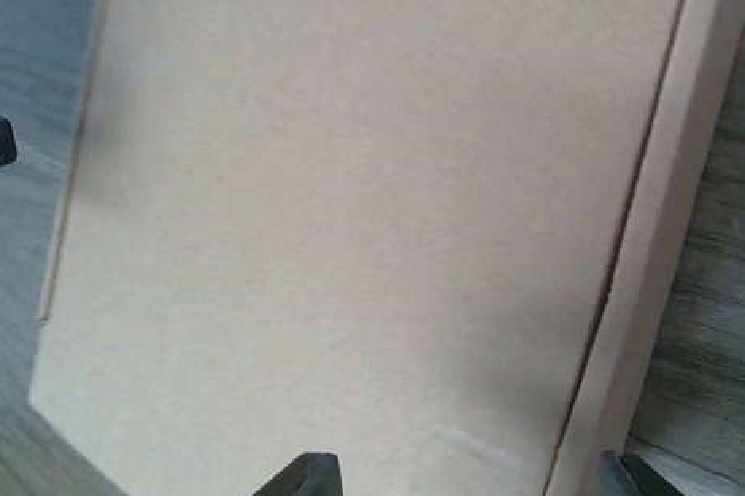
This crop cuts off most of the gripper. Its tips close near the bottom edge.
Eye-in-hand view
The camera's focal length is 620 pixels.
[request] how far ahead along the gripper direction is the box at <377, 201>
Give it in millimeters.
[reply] 60 millimeters
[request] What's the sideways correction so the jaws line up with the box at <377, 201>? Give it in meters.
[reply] 0.02 meters to the left
